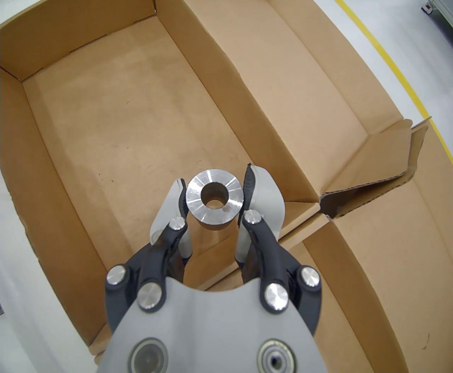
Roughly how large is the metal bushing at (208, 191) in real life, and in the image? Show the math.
Physical size ≈ 3.7 cm
Opposite edges: (195, 176), (234, 218)
Apparent size = √((234 − 195)² + (218 − 176)²) = 57 px
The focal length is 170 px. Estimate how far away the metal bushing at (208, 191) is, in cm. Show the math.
Distance from the camera = focal length × physical size / apparent size = 170 × 3.7 / 57 = 11.0 cm
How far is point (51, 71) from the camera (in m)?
0.20
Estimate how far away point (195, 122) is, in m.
0.20
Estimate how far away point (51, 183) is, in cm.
16.9
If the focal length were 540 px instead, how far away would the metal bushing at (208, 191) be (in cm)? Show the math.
Distance from the camera = focal length × physical size / apparent size = 540 × 3.7 / 57 = 35.1 cm
